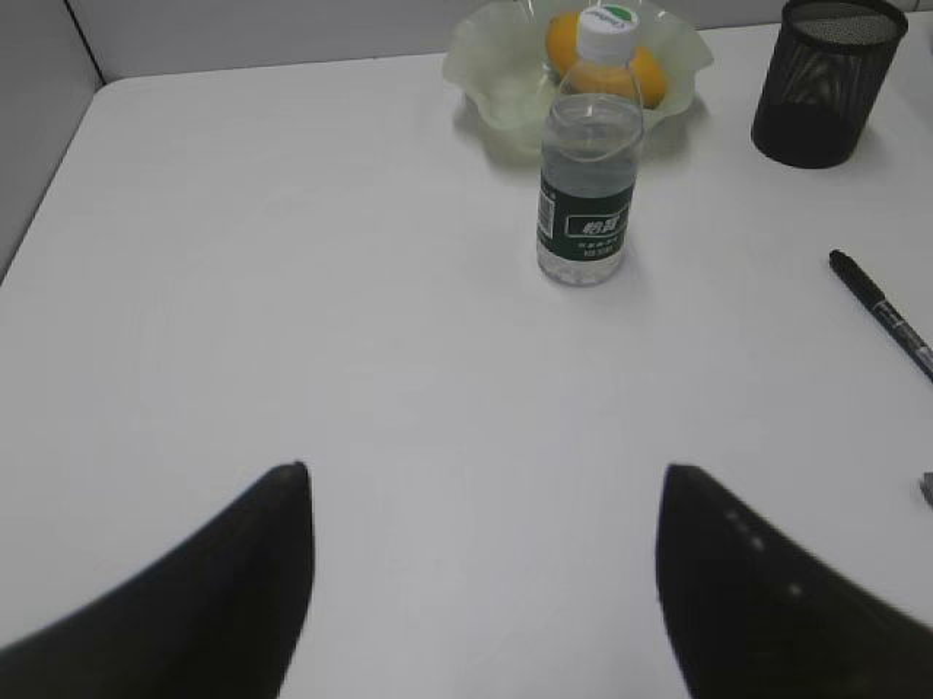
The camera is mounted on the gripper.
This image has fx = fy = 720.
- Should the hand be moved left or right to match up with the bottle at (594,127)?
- Relative to my fingers, the bottle at (594,127) is on my right.
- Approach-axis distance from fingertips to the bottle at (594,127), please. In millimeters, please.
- Ignoring sideways offset, the bottle at (594,127) is ahead of the fingertips along the gripper's axis by 310 millimeters.
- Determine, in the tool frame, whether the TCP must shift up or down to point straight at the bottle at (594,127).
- To aim directly at the bottle at (594,127), the end effector must shift, in its own frame, up.
